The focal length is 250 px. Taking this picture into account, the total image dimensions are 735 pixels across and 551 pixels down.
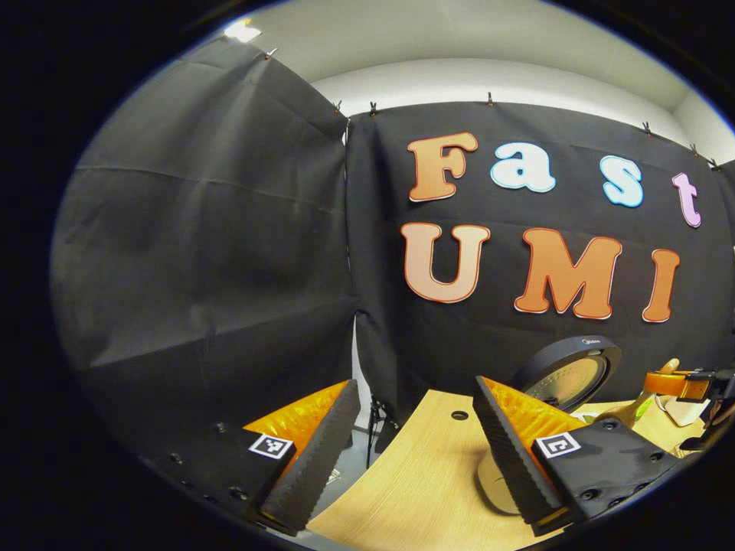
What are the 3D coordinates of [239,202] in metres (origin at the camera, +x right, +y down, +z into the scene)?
(-0.348, -0.214, 0.560)

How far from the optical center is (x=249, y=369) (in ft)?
1.845

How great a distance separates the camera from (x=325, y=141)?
0.888 metres

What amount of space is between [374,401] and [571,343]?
1.071 meters

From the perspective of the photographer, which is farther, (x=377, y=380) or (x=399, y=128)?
(x=377, y=380)

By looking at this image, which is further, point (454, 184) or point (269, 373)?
point (454, 184)

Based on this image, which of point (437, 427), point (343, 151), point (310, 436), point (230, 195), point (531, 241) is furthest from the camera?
point (343, 151)

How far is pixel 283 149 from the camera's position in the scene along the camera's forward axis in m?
0.682

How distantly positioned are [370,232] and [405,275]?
10.04 inches

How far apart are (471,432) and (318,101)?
4.935 feet

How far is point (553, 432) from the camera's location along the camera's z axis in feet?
0.201

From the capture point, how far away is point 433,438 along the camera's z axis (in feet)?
1.749

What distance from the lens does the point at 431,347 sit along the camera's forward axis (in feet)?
3.035

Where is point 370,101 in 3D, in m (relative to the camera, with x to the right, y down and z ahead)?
(-0.039, -1.050, 0.997)

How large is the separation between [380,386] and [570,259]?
1029 millimetres

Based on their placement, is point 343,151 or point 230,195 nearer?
point 230,195

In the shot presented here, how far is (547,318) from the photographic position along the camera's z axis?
0.647 metres

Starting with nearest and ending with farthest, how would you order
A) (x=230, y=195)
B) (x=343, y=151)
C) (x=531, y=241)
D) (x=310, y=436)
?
1. (x=310, y=436)
2. (x=230, y=195)
3. (x=531, y=241)
4. (x=343, y=151)

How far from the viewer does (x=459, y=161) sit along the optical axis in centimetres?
79.7

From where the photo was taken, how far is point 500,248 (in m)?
0.731

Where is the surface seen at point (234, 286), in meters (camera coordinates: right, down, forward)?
(-0.340, 0.030, 0.558)

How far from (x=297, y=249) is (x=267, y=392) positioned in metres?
0.513

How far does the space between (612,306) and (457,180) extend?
78.3 centimetres
